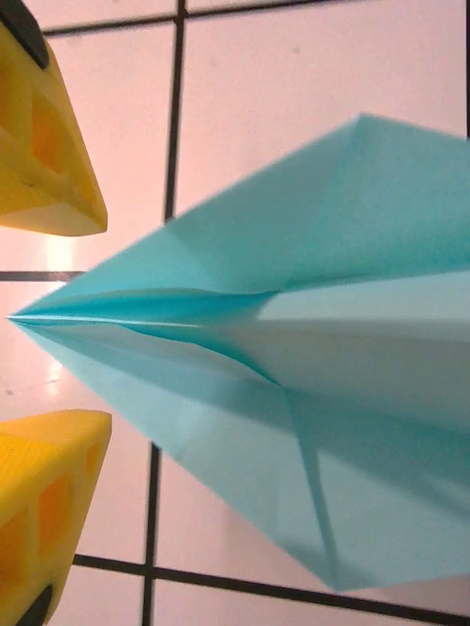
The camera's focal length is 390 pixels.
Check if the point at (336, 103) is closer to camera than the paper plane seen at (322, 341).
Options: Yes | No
No
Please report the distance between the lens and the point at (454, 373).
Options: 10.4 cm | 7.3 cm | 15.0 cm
10.4 cm
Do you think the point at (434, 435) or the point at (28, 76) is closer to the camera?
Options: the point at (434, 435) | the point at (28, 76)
the point at (28, 76)
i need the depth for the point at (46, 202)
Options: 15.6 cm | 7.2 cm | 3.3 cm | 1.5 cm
7.2 cm
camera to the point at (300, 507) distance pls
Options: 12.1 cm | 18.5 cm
12.1 cm
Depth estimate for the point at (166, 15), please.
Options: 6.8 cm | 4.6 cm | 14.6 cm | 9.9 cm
14.6 cm
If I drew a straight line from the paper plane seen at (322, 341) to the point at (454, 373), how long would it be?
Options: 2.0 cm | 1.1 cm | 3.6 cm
3.6 cm
